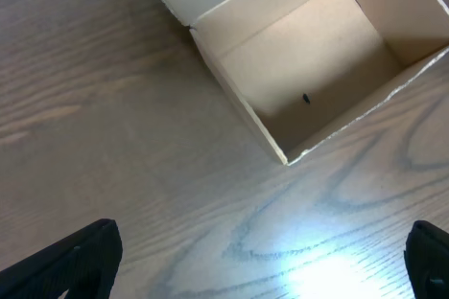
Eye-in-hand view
the box at (320, 27) alignment move from the gripper axis	Right by 70 millimetres, then up by 18 millimetres
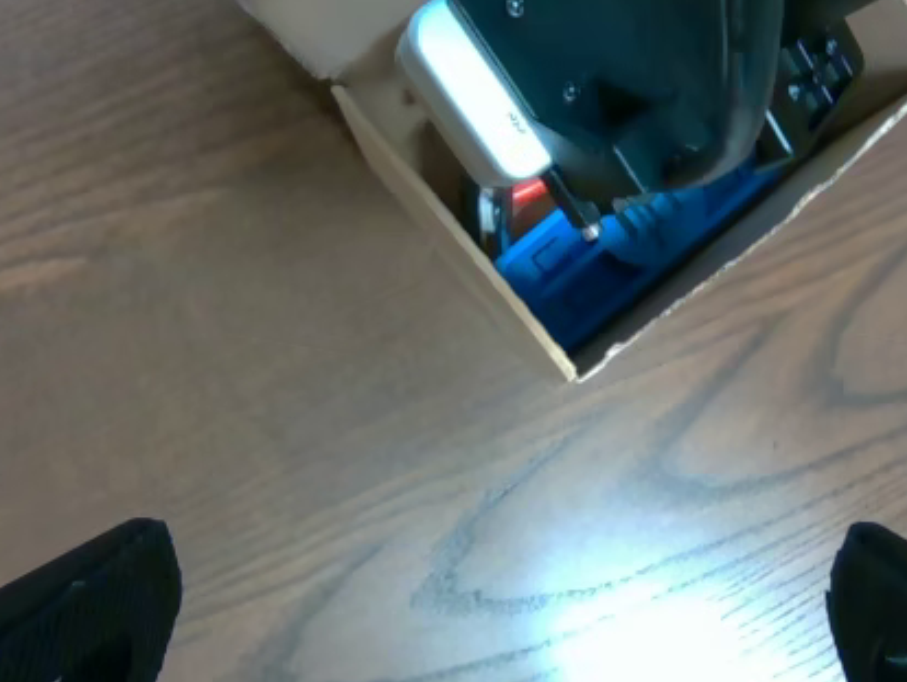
the box at (329, 18) alignment move from the gripper axis	Left by 60 millimetres, then up by 54 millimetres
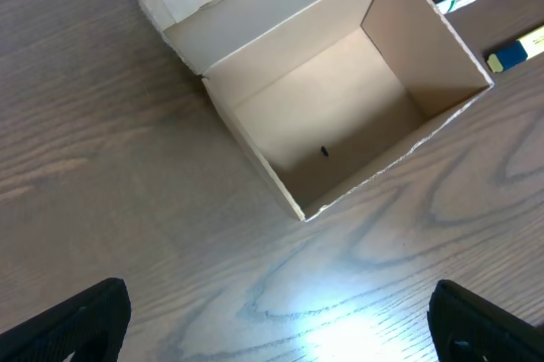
the box at (340, 76) alignment move from the gripper axis	Right by 70 millimetres, then up by 18 millimetres
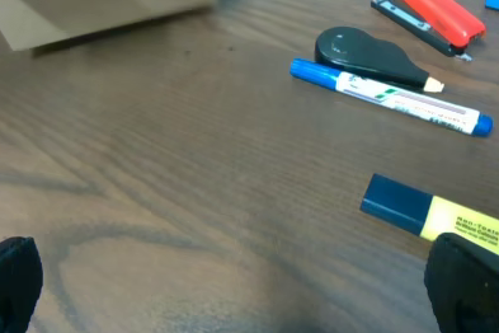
the red stapler at (412, 1) alignment move from the gripper axis	Right by 144 millimetres, then up by 18 millimetres
